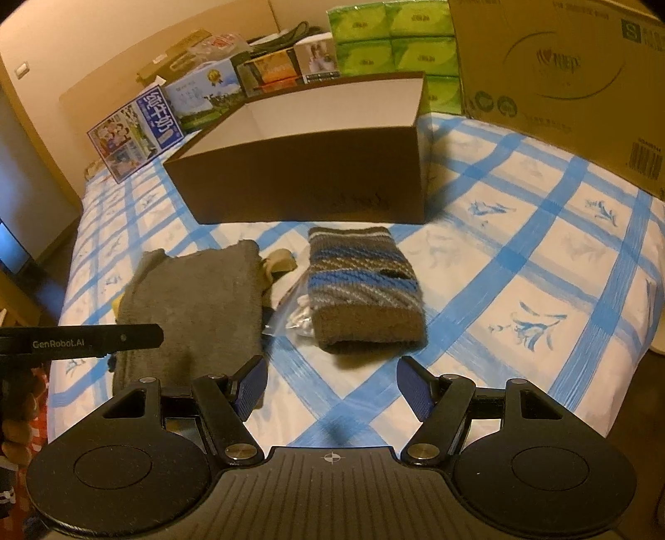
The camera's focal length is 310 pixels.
How wide must the gripper open to fit around the striped knit sock?
a. 19 centimetres
b. 6 centimetres
c. 13 centimetres
d. 9 centimetres

d.

